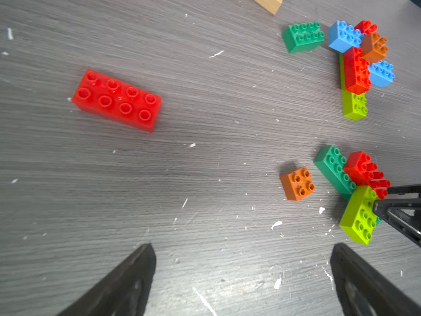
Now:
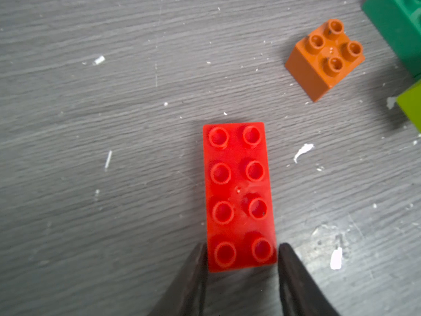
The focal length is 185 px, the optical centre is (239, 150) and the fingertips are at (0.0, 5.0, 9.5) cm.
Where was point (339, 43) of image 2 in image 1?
[306, 182]
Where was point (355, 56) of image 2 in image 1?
[311, 190]
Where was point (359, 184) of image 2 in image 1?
[296, 248]
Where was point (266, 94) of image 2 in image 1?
[267, 189]
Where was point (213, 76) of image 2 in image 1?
[245, 171]
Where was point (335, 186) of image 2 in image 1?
[286, 246]
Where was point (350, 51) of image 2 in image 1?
[309, 187]
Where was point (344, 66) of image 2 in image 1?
[305, 194]
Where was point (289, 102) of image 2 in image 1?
[276, 196]
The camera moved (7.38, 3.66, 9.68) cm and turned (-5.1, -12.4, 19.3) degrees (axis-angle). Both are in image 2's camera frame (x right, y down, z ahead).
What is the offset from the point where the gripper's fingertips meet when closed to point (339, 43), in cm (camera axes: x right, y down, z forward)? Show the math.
In image 1: (306, 182)
Lens distortion: small, but non-square pixels can throw off triangulation
Estimated depth ≈ 10.9 cm
Right of the camera ≈ 5.9 cm
Down from the camera ≈ -5.9 cm
From the fingertips = (right, down, depth) - fingertips = (5.9, -5.9, 10.9) - (0.0, 5.0, 9.5) = (5.9, -10.9, 1.4) cm
Between the fingers? no
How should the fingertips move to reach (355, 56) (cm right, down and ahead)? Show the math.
In image 1: (311, 190)
Lens distortion: small, but non-square pixels can throw off triangulation
Estimated depth ≈ 10.3 cm
Right of the camera ≈ 6.4 cm
Down from the camera ≈ -4.9 cm
From the fingertips = (right, down, depth) - fingertips = (6.4, -4.9, 10.3) - (0.0, 5.0, 9.5) = (6.4, -9.9, 0.8) cm
Between the fingers? no
